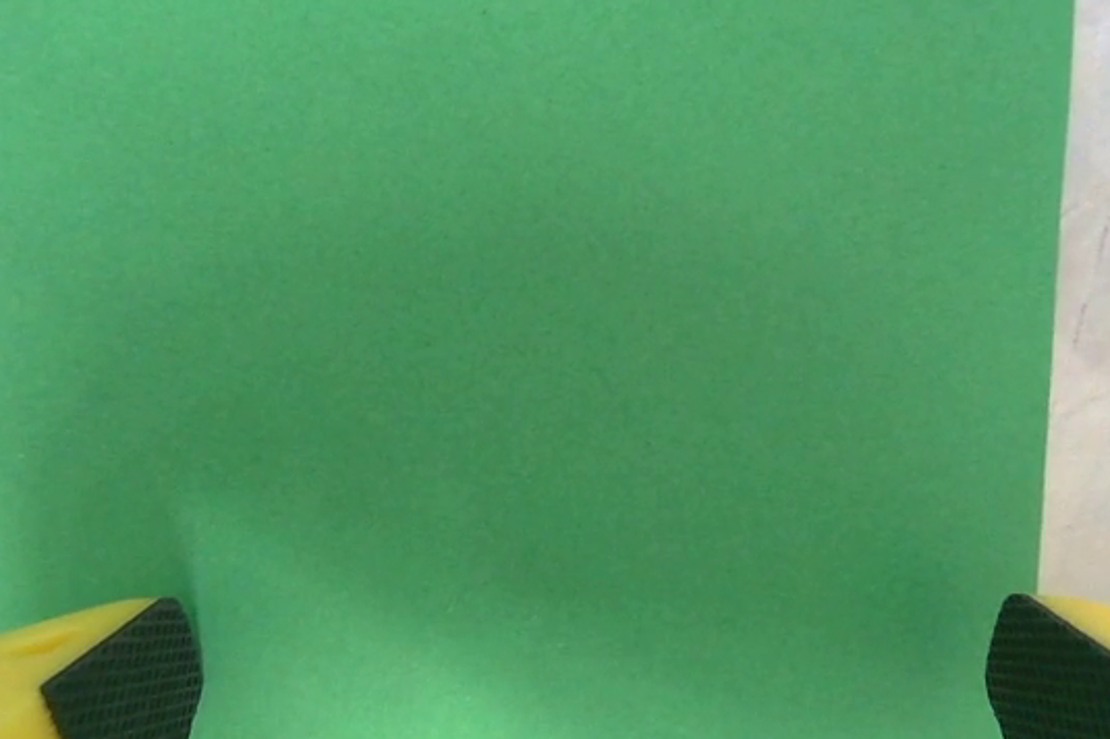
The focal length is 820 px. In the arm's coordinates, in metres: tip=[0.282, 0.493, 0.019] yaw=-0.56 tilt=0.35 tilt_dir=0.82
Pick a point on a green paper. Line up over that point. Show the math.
Green paper: at (490, 256)
Going straight down, the gripper lands at: (590, 626)
Error right in the picture ≈ -0.010 m
Error up in the picture ≈ 0.043 m
Picture right, in the arm's axes = (cos(yaw), sin(yaw)) = (cos(-0.56), sin(-0.56)) = (0.847, -0.531)
Picture up, in the arm's axes = (-sin(yaw), cos(yaw)) = (0.531, 0.847)
Move = error right × picture right + error up × picture up = -0.010 × (0.847, -0.531) + 0.043 × (0.531, 0.847) = (0.014, 0.042) m
New position = tip + move = (0.282, 0.493) + (0.014, 0.042) = (0.296, 0.535) m
Length of the move = √(0.014² + 0.042²) = 0.044 m
Already lined up (within 0.02 m)? 0.044 ≥ 0.02, so no
